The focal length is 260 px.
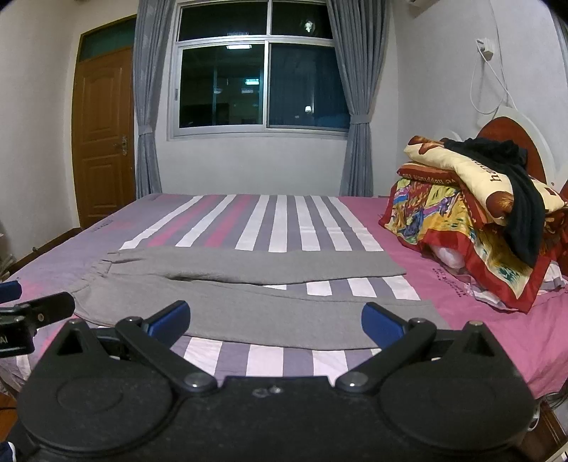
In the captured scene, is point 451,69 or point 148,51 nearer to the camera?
point 451,69

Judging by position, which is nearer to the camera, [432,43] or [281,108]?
[432,43]

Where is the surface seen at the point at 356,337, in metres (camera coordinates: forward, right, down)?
(0.428, 0.133, 0.171)

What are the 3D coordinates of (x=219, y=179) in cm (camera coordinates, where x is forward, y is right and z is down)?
(213.5, -53.0, -52.9)

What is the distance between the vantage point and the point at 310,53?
1.824 m

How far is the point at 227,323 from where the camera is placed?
1.488ft

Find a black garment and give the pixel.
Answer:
[522, 199]

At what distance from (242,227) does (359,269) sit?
0.469 m

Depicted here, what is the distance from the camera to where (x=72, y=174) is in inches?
74.56

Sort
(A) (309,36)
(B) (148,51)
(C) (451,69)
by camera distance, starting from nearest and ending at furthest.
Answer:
(C) (451,69)
(B) (148,51)
(A) (309,36)

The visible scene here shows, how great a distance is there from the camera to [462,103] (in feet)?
3.430

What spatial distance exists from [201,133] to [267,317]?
1.972m

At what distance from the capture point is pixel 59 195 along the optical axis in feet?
5.939

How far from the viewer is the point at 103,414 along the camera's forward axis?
0.035 m

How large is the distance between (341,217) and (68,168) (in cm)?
254.3

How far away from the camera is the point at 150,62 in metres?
1.552

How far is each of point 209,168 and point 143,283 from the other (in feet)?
5.643

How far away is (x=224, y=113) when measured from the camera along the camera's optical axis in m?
2.000
